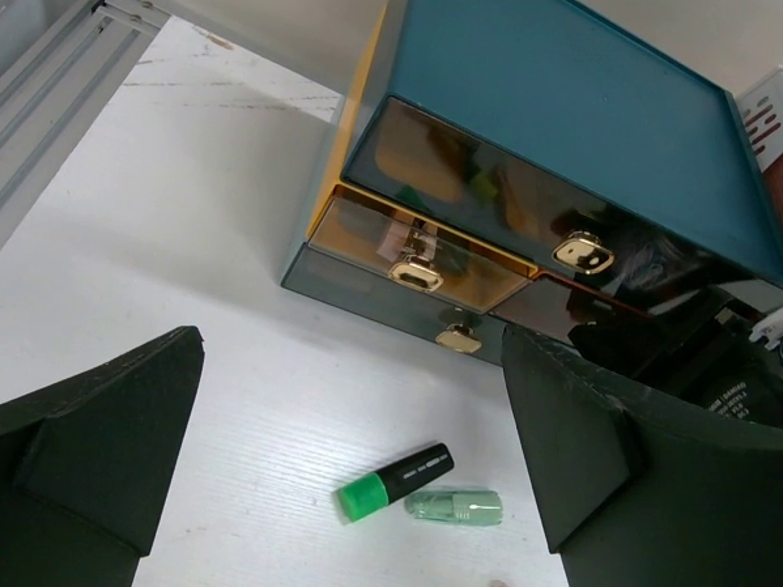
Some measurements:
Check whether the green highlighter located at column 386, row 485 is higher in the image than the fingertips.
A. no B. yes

A

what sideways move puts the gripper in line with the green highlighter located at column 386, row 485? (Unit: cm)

2.0 cm to the right

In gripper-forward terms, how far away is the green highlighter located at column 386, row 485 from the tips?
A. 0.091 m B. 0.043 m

B

